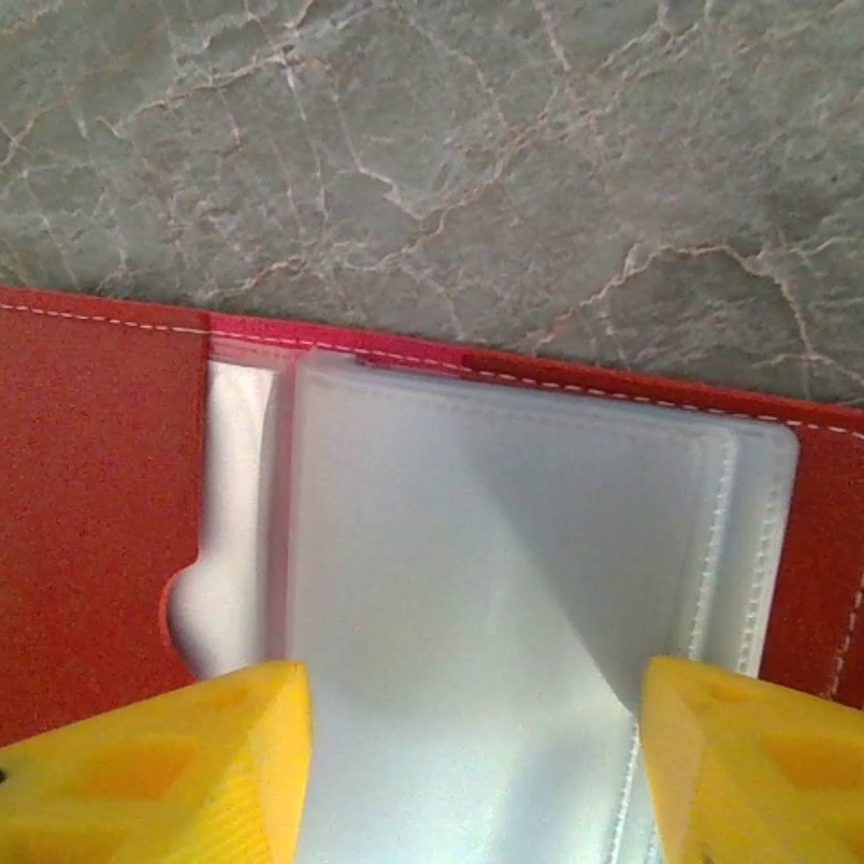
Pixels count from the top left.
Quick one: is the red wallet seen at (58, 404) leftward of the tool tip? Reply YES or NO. YES.
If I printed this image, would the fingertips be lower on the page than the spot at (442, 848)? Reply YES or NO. NO.
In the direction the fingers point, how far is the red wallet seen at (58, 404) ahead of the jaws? 4 centimeters or so.
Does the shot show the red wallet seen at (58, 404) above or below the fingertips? The red wallet seen at (58, 404) appears above the fingertips in the shot.
